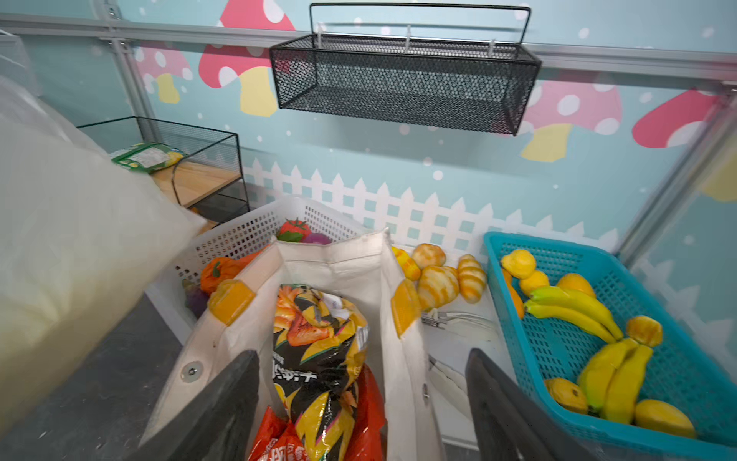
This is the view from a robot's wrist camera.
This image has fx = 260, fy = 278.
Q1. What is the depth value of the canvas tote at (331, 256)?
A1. The canvas tote at (331, 256) sits about 31.8 centimetres away.

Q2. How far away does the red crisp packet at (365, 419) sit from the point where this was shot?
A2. It's about 27.4 centimetres away.

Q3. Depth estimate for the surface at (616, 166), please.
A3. The depth is 47.6 centimetres.

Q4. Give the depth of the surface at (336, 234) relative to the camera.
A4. Estimated at 59.8 centimetres.

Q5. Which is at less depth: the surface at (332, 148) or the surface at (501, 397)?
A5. The surface at (501, 397) is the nearer one.

